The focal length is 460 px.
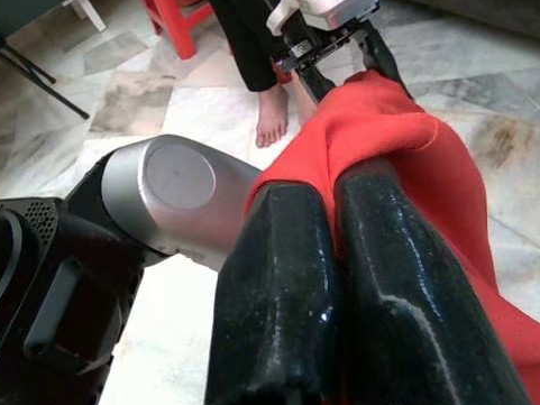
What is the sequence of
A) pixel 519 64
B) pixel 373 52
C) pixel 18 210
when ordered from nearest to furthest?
pixel 18 210 < pixel 373 52 < pixel 519 64

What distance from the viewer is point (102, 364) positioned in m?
0.257

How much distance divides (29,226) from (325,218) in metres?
0.223

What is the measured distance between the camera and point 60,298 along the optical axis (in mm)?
225

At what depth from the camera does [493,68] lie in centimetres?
111.6

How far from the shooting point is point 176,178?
1.010 feet

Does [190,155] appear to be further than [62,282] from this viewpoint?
Yes

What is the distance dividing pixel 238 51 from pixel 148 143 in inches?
38.95

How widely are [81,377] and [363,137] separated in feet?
0.736

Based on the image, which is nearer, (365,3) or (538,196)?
(365,3)

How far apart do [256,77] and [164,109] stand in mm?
467

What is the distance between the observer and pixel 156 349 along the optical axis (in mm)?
1022

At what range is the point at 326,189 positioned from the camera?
0.252 feet

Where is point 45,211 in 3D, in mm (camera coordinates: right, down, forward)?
(-125, 5, 252)

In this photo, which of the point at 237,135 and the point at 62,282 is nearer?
the point at 62,282

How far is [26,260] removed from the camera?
0.221m

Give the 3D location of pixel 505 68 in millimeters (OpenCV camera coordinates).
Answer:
(581, -329, 1102)

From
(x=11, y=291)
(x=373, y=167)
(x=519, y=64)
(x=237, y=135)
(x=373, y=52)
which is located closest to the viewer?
(x=373, y=167)

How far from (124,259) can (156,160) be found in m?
0.069

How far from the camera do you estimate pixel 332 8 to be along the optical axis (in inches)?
10.84

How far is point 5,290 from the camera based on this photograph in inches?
8.17

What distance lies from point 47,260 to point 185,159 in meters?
0.118

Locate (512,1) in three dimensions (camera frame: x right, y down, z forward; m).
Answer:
(0.550, -0.456, 1.008)
